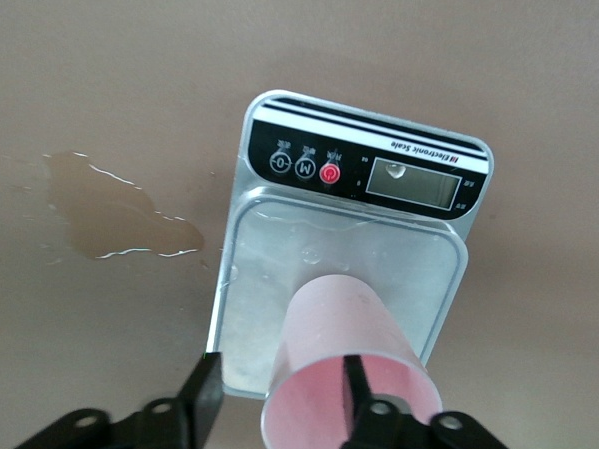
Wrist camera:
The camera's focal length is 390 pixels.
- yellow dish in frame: N.
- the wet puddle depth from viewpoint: 252 mm.
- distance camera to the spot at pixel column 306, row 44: 217 mm.
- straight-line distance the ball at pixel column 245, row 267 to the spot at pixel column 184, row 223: Not in frame.
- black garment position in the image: No black garment visible.
